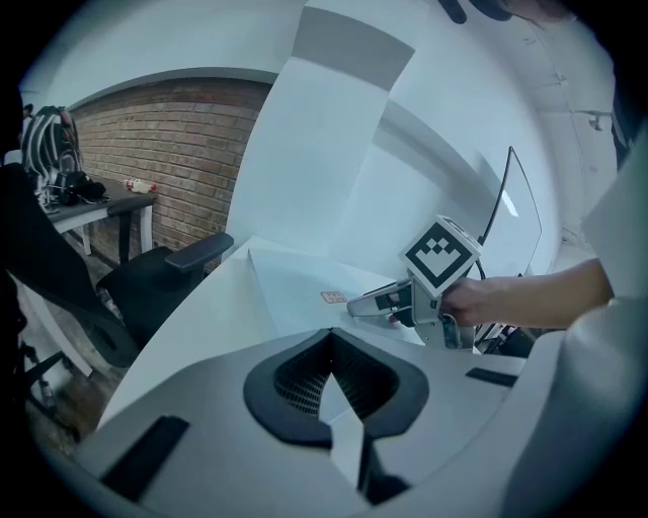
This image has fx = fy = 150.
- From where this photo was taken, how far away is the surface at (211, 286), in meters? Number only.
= 0.241
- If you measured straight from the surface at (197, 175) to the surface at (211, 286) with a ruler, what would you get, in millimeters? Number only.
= 747
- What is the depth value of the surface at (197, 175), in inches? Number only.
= 23.5
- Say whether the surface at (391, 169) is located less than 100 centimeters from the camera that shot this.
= yes
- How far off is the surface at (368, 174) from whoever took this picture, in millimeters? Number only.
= 693
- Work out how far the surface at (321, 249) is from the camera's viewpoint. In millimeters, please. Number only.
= 619
